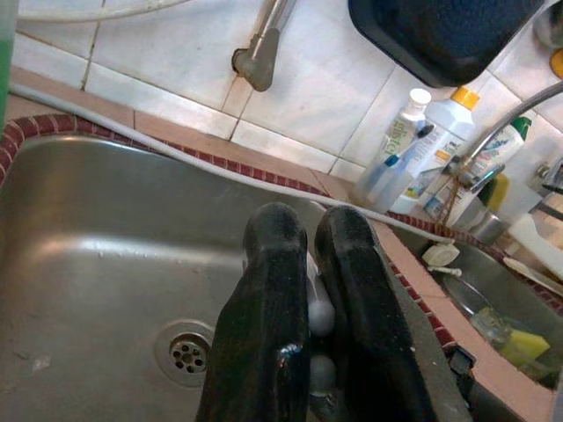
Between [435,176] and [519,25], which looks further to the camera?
[435,176]

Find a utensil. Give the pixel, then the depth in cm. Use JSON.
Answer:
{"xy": [318, 312], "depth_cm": 7.1}

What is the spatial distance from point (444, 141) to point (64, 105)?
1.689 ft

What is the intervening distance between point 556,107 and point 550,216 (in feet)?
0.839

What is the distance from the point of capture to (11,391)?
279 mm

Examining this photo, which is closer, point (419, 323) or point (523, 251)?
point (419, 323)

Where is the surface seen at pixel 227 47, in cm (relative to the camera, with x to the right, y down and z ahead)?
(-6.9, -20.1, 43.4)

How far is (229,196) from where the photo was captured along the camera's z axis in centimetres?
45.7

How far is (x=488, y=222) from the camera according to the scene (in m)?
0.763

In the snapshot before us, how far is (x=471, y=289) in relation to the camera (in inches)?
30.44

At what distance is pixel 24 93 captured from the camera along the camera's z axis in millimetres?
329

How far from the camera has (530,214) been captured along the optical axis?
0.785 meters

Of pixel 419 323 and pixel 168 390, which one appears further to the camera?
pixel 168 390

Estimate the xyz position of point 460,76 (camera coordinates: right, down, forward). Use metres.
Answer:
(0.267, -0.202, 0.529)

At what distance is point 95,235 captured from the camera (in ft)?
1.351

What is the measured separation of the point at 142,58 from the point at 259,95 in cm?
15.4

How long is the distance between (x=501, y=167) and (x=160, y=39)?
1.986ft

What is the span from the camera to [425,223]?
675 mm
